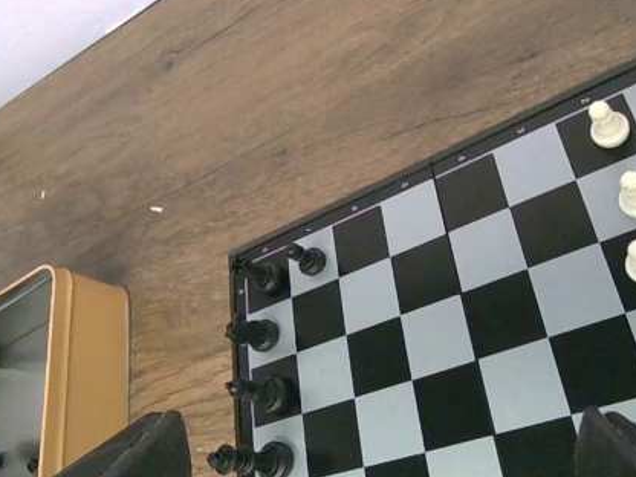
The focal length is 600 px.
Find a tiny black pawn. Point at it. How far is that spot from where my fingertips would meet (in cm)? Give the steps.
Where the fingertips would meet: pixel (381, 449), depth ≈ 9.5 cm
Tiny black pawn: pixel (260, 334), depth ≈ 31.4 cm
Ahead = object depth − fingertip depth = 31.4 − 9.5 = 21.9 cm
Right of the fingertips ≈ -6.0 cm
Down from the fingertips ≈ 1.8 cm
Distance = √(ahead² + right² + down²) = √(21.9² + (-6.0)² + 1.8²) = 22.8 cm
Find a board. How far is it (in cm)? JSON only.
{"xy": [474, 311], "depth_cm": 26.5}
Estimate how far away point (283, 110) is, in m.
0.41
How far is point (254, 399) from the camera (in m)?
0.29
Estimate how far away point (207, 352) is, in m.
0.37
